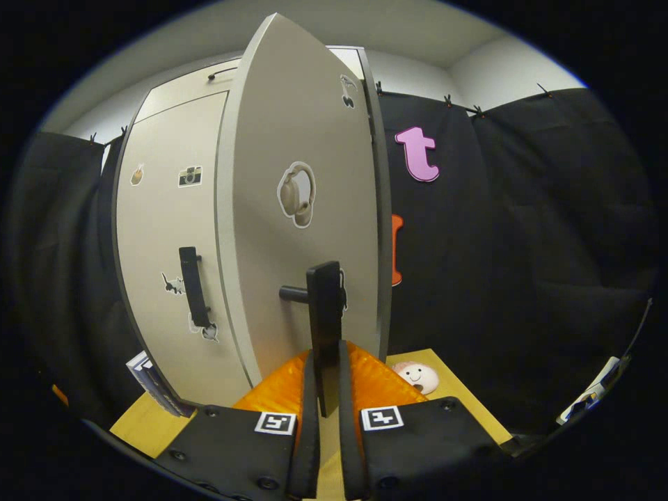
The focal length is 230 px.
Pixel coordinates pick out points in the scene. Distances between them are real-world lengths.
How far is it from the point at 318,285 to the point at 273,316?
38 mm

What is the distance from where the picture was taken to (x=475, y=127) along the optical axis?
0.845 m

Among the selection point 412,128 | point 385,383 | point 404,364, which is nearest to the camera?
point 385,383

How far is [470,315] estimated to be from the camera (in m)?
0.887

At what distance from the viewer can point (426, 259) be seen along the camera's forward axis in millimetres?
867

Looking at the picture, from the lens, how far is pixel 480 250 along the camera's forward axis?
2.839 ft

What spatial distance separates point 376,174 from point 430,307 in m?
0.798

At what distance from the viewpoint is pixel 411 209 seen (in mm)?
844

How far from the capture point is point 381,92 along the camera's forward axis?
2.620ft

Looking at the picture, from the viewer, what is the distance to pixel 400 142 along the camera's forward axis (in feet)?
2.655

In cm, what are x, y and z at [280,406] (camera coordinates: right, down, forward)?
(-2.2, 7.6, 7.1)

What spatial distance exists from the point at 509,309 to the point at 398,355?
1.914ft

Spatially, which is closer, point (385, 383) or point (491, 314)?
point (385, 383)

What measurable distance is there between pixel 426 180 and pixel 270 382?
0.948 meters

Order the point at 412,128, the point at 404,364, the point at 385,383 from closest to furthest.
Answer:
1. the point at 385,383
2. the point at 404,364
3. the point at 412,128

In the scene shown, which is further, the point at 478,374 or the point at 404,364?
the point at 478,374

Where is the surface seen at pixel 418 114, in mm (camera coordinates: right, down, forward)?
(405, -729, 809)

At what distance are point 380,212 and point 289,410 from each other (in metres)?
0.296

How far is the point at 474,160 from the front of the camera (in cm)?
83.6

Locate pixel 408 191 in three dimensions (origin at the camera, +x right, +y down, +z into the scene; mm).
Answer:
(300, -270, 836)

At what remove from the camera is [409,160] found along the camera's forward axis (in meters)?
0.819

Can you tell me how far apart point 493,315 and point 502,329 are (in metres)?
0.096
